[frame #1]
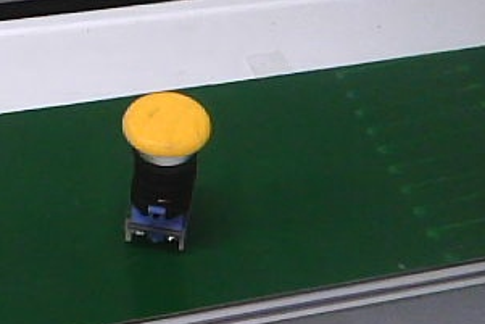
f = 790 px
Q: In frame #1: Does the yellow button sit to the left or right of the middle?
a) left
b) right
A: a
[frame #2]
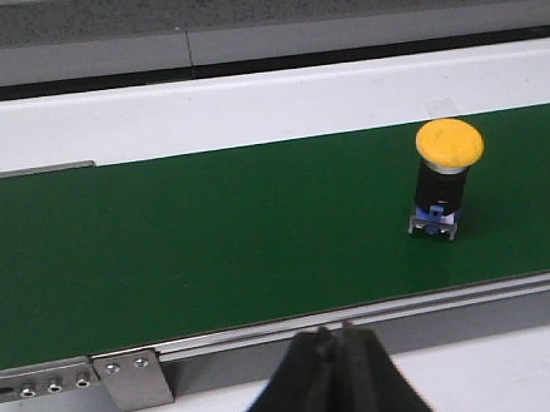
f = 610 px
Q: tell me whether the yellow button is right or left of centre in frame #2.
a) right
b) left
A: a
